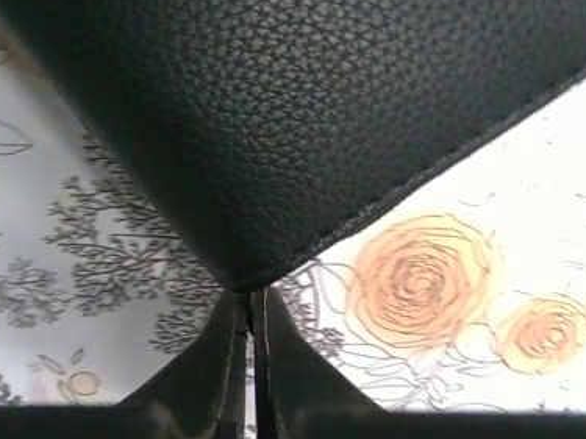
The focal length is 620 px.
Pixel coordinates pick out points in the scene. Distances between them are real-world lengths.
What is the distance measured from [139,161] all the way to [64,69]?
0.065 ft

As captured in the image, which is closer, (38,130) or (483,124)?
(483,124)

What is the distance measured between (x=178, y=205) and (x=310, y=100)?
0.101 ft

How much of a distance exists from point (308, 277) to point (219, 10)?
2.99 inches

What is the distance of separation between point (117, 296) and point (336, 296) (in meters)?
0.05

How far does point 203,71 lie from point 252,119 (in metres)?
0.01

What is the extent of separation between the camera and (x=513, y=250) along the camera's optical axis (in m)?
0.16

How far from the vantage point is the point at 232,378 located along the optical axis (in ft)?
0.29

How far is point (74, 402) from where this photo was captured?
0.16 meters

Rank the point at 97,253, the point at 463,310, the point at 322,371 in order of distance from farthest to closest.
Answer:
the point at 463,310 > the point at 97,253 > the point at 322,371

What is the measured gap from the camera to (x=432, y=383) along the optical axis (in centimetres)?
17.3

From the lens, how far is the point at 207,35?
0.315 feet

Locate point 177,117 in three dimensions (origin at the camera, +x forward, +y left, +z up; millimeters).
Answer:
(100, 19, 17)

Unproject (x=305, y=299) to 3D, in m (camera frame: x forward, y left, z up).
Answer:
(0.155, -0.003, -0.020)

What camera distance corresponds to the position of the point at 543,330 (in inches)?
6.77

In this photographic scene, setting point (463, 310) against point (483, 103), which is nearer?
point (483, 103)

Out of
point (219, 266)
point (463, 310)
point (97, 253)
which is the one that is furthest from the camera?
point (463, 310)

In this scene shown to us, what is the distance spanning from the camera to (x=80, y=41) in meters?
0.10

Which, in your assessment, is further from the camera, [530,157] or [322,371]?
[530,157]

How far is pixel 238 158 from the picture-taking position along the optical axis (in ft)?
0.34

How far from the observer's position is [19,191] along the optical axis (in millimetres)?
132

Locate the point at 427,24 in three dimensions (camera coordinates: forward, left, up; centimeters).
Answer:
(9.5, -2.1, 3.0)
